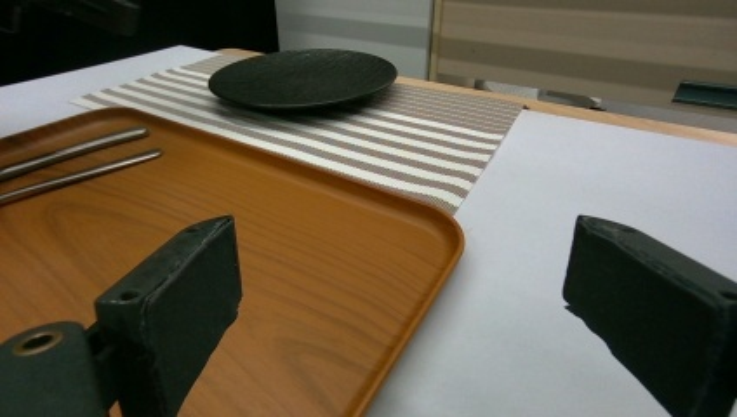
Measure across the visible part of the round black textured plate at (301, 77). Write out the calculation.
True span: about 20.3 cm
Edge pixels: (209, 87), (396, 72)
Span in pixels = sqrt((396 - 209)^2 + (87 - 72)^2) = 188 px
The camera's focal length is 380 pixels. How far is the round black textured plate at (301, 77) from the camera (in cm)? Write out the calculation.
Depth = focal length * true span / span in pixels = 380 * 20.3 / 188 = 41.0 cm
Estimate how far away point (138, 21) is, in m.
0.287
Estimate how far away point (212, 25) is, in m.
1.333
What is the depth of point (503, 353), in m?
0.164
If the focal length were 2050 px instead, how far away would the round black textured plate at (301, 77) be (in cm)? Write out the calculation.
Depth = focal length * true span / span in pixels = 2050 * 20.3 / 188 = 221.4 cm
